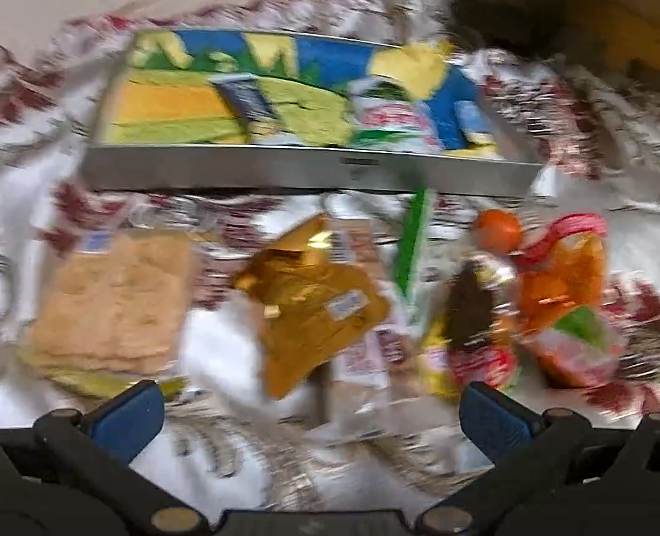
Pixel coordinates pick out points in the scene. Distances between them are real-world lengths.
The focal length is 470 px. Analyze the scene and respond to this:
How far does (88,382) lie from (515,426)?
6.52 inches

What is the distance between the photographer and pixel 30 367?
0.171 metres

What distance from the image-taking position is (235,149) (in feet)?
0.941

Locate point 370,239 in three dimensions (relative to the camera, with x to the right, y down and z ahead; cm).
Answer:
(2.3, -1.6, 25.8)

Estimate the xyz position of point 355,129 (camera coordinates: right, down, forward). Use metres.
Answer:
(0.022, -0.119, 0.385)

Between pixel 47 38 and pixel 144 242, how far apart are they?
0.443 metres

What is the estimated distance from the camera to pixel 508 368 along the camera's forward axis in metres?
0.196

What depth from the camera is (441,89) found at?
483 mm

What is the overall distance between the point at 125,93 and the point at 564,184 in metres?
0.418

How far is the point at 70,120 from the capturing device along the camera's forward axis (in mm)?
353

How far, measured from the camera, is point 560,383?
21.3cm

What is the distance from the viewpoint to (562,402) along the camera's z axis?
20.3cm

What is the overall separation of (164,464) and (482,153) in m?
0.372

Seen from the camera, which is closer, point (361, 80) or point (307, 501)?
point (307, 501)

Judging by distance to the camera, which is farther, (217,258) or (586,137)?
(586,137)

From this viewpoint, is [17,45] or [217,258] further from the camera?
[17,45]

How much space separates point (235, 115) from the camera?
14.59 inches

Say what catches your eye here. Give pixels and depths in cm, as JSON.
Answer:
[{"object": "small orange fruit", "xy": [497, 230], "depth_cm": 29.0}, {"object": "orange bag", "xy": [562, 287], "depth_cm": 23.1}, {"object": "grey metal tray", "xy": [309, 174], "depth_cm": 31.2}, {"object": "gold wrapper", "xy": [315, 305], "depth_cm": 20.0}, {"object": "cracker pack", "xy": [115, 302], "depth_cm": 20.5}]
